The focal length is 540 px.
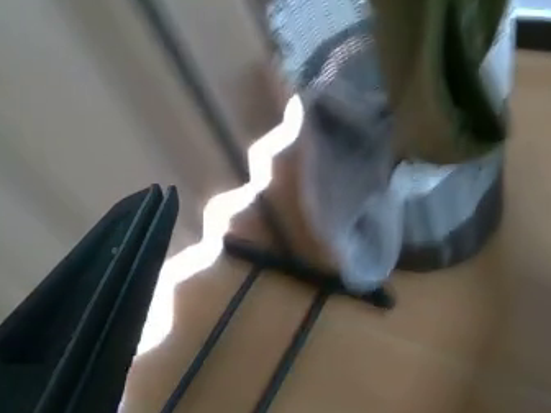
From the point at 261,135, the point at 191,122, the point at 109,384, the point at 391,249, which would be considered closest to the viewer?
the point at 109,384

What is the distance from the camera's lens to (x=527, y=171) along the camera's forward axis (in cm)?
108.3

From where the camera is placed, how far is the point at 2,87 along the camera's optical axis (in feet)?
2.677

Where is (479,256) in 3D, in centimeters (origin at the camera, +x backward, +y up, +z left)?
(-98.8, -9.3, -38.2)

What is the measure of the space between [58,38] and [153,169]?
0.298 metres

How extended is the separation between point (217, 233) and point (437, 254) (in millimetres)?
517

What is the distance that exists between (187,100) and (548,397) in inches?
33.07

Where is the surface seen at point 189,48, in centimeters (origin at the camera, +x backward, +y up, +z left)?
(-108.3, 30.9, 16.7)

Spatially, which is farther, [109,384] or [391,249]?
[391,249]

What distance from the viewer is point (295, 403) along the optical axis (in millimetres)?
937

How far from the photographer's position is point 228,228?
1.238m

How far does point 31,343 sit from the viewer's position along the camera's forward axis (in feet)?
0.448

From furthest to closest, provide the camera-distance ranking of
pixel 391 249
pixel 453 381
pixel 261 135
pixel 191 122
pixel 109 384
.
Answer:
pixel 261 135, pixel 191 122, pixel 453 381, pixel 391 249, pixel 109 384

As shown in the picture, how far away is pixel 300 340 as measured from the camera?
1007mm

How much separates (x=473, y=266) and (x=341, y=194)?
440 millimetres

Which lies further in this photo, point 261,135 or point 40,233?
point 261,135

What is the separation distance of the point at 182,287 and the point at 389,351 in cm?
47.0

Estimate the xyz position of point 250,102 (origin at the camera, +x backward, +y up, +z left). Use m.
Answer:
(-1.269, 0.241, 0.059)

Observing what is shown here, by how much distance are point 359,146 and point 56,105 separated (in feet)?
1.674

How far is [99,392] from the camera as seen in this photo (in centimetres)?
13.8

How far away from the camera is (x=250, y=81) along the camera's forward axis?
4.098 feet

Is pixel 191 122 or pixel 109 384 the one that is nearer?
pixel 109 384

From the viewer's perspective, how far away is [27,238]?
35.38 inches
